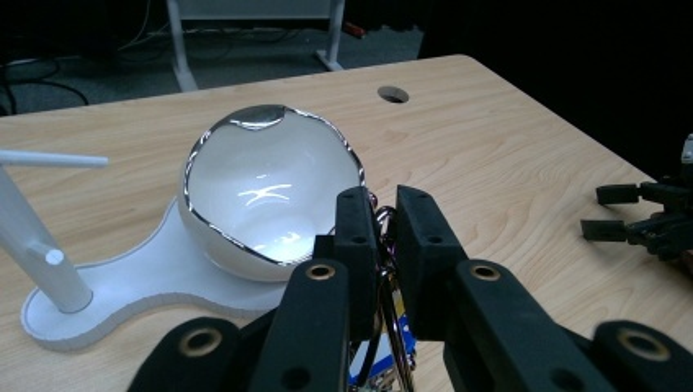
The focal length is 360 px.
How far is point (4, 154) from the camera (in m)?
0.17
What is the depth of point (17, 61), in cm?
147.5
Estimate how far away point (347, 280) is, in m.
0.07
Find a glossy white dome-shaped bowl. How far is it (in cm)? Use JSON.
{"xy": [273, 164], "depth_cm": 31.3}
